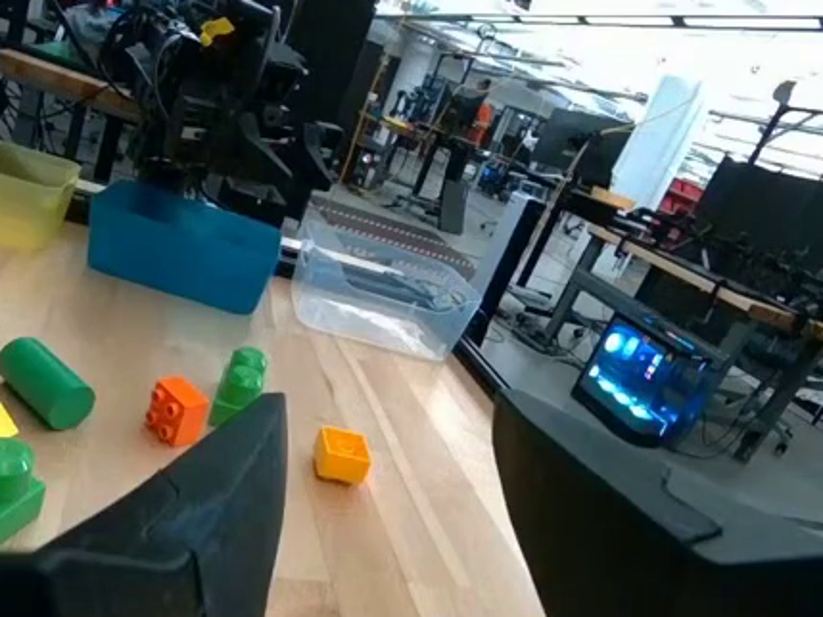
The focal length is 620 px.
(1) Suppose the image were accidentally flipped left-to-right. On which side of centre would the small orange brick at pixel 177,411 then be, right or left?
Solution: Right
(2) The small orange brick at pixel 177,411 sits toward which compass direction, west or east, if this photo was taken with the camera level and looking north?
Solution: West
